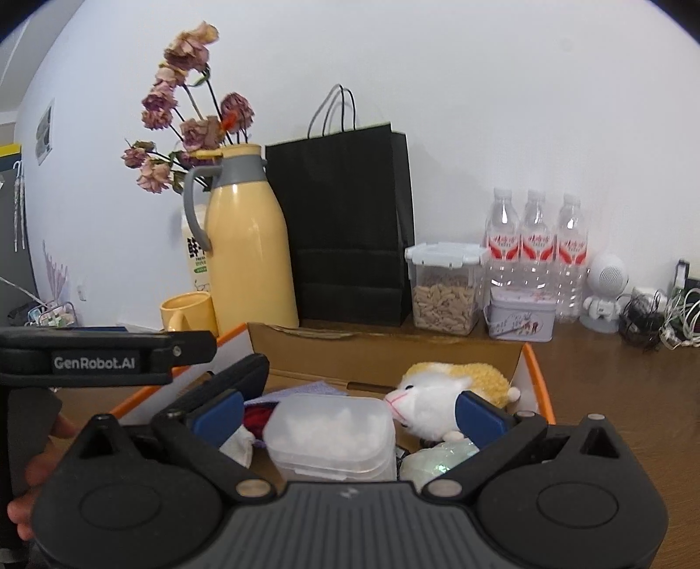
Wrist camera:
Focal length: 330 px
camera range to point 611,369 = 13.1 inches.
camera range to point 474,49 = 16.0 inches.
point 196,315 camera depth = 18.9 inches.
viewer distance to point 431,79 = 18.2 inches.
distance between point 611,369 and point 431,79 = 22.1 inches.
measured depth of point 516,201 = 19.4 inches.
point 256,287 camera distance = 18.4 inches.
